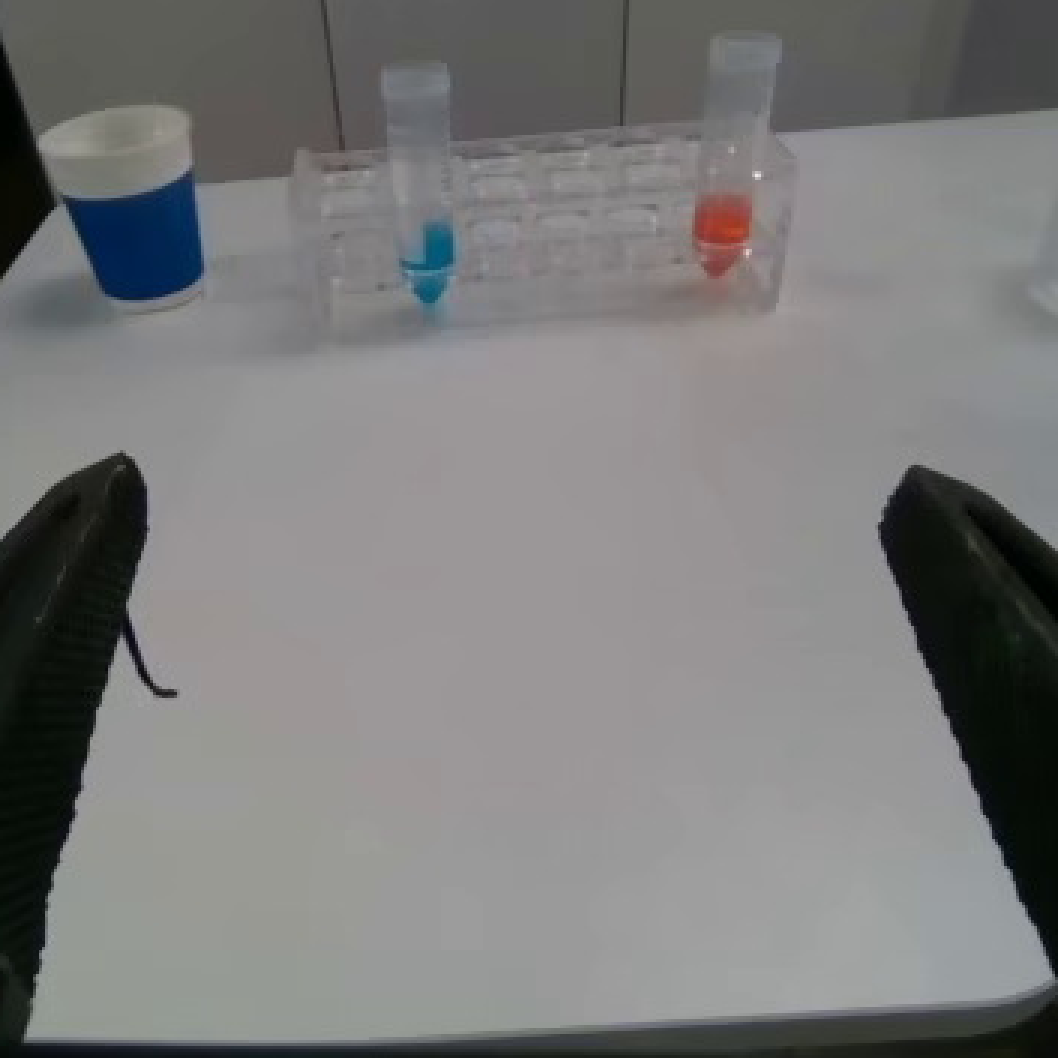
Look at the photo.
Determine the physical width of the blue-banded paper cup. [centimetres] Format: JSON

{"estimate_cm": 6}

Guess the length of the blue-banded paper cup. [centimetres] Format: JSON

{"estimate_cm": 11}

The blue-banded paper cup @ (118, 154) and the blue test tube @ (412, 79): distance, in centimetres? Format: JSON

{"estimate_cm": 15}

